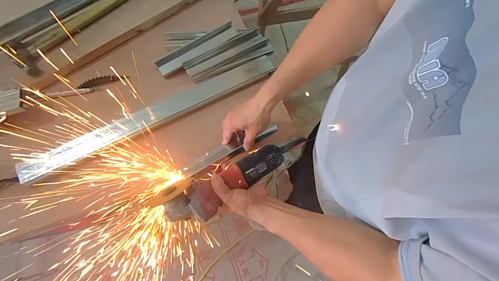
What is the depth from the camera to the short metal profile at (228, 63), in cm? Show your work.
Edges: (195, 82), (270, 45)
True size parallel to the image plane ~ 22.3 cm
Size in pixels = sqrt((270 - 195)**2 + (82 - 45)**2) = 84 px
Focal length ~ 230 px
Distance = focal length * true size / size in pixels = 230 * 22.3 / 84 = 61.1 cm
